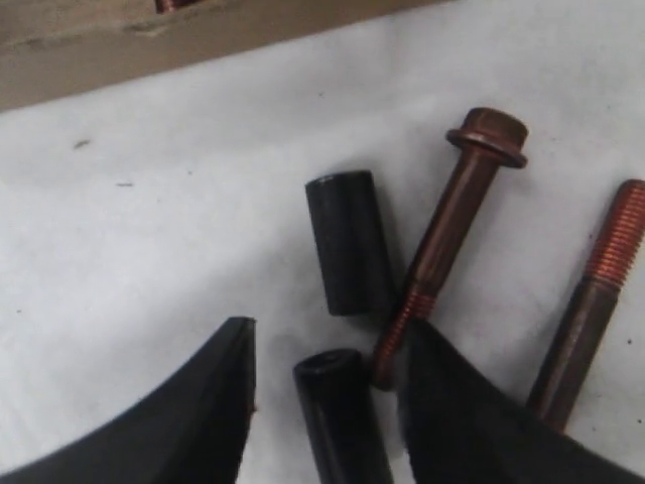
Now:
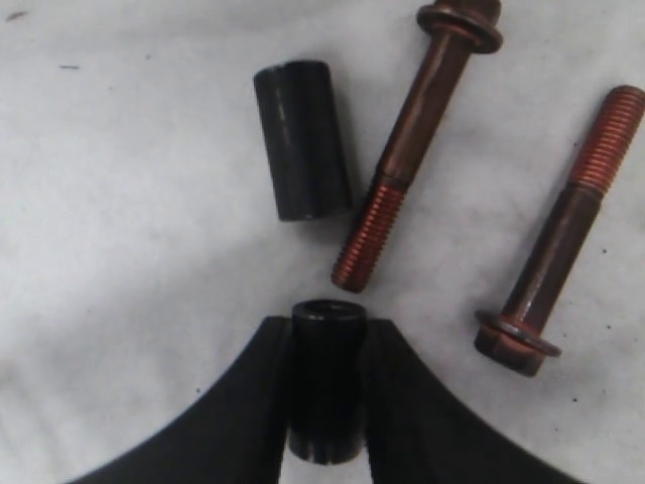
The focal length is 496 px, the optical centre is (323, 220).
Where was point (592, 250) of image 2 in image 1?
[614, 341]
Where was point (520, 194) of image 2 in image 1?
[536, 286]
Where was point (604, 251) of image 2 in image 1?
[629, 342]
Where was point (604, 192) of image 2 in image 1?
[619, 285]
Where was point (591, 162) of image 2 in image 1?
[604, 256]
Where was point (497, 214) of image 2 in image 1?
[514, 306]
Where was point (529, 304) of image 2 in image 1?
[548, 397]
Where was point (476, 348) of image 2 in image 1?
hidden
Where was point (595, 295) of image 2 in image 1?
[619, 386]
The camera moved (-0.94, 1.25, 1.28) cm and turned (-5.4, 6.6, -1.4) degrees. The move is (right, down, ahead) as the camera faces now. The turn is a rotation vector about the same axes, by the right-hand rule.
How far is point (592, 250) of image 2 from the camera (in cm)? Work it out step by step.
Match in image 1: (614, 341)
Lens distortion: small
With the camera's turn undone = (614, 341) rotated by (5.4, -6.6, 1.4) degrees = (535, 293)
Parallax in x = 535 - 592 = -57 px
Pixels from centre = 535 - 323 = 212 px
Depth = (focal length × move right - pixels from centre × move ahead) / parallax = (496 × (-0.94) - 212 × 1.28) / (-57) = (-466.24 - 271.36) / (-57) = -737.6 / (-57) = 12.9 cm
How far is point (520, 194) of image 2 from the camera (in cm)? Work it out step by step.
Match in image 1: (536, 286)
Lens distortion: small
With the camera's turn undone = (536, 286) rotated by (5.4, -6.6, 1.4) degrees = (469, 241)
Parallax in x = 469 - 520 = -51 px
Pixels from centre = 469 - 323 = 146 px
Depth = (focal length × move right - pixels from centre × move ahead) / parallax = (496 × (-0.94) - 146 × 1.28) / (-51) = (-466.24 - 186.88) / (-51) = -653.12 / (-51) = 12.8 cm
